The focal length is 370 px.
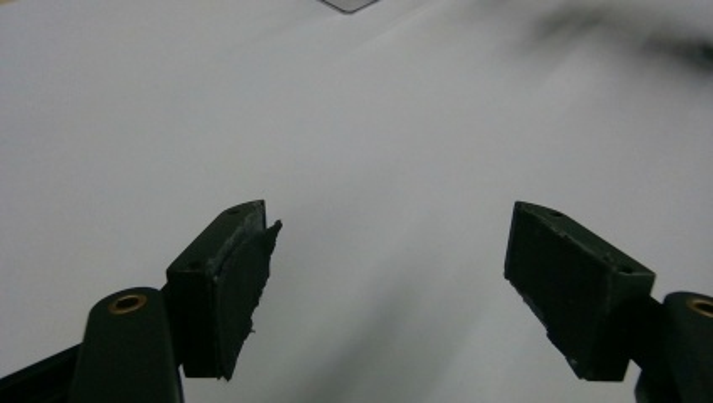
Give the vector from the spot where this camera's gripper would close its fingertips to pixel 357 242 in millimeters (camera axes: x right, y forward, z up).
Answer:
(-9, 77, -14)

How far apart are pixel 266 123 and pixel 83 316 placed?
5.52 inches

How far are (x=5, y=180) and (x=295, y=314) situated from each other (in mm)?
172

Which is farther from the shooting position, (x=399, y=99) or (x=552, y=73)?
(x=552, y=73)

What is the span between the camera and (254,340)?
0.158 m

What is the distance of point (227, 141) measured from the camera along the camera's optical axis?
8.74 inches

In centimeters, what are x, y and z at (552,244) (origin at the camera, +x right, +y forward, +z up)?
(4.4, 8.2, -1.0)

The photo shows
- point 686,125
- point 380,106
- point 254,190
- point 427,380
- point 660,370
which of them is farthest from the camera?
point 686,125

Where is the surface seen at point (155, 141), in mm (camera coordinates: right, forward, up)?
(-120, 217, 36)

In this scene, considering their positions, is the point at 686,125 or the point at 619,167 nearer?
the point at 619,167

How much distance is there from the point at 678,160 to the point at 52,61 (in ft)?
1.434

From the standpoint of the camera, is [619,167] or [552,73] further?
[552,73]

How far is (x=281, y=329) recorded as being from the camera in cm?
16.2

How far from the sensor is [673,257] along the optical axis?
0.670 feet

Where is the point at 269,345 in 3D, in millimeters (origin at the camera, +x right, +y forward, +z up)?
(-38, 158, -62)

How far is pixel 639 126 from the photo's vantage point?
268mm

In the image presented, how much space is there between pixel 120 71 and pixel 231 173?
4.90 inches

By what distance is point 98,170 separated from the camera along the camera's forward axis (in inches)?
7.92

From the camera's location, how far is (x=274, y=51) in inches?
10.98

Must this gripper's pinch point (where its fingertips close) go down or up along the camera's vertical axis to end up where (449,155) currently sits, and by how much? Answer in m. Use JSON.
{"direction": "up", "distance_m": 0.037}

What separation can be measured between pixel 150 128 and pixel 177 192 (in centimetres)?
5.5

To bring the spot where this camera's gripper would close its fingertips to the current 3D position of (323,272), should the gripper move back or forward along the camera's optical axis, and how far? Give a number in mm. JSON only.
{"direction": "forward", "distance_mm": 66}

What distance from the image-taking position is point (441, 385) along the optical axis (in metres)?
0.155

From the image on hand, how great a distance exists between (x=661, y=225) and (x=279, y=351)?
9.02 inches

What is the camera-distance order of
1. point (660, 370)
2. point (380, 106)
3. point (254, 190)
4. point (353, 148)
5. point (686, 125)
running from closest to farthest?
point (660, 370) < point (254, 190) < point (353, 148) < point (380, 106) < point (686, 125)

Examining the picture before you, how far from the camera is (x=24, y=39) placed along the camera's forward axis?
259mm

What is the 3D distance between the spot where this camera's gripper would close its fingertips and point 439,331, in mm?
81
